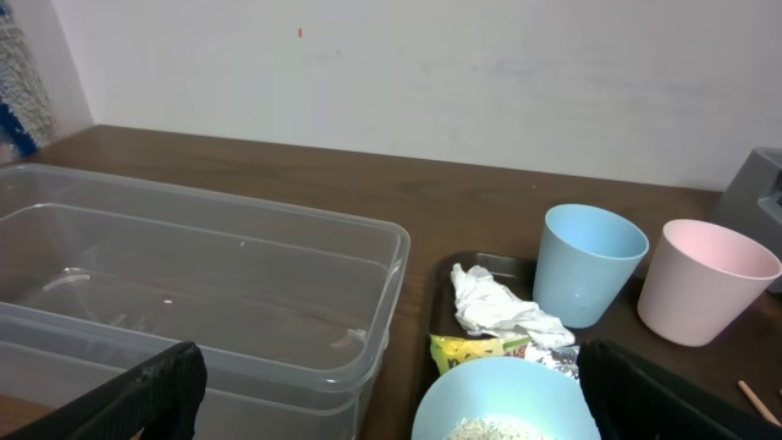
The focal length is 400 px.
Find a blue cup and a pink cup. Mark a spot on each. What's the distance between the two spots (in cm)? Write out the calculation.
Blue cup: pixel (593, 256), depth ≈ 27.5 cm
Pink cup: pixel (712, 269), depth ≈ 27.1 cm
Offset in the image plane ≈ 8.2 cm
Depth offset = 27.5 - 27.1 = 0.4 cm
Distance = sqrt(offset in the image plane^2 + depth offset^2) = sqrt(8.2^2 + 0.4^2) = 8.2 cm
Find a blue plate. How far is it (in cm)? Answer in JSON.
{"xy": [495, 385], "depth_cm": 23.8}
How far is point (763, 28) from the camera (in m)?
0.478
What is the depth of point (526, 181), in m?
0.575
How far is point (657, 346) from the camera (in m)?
0.322
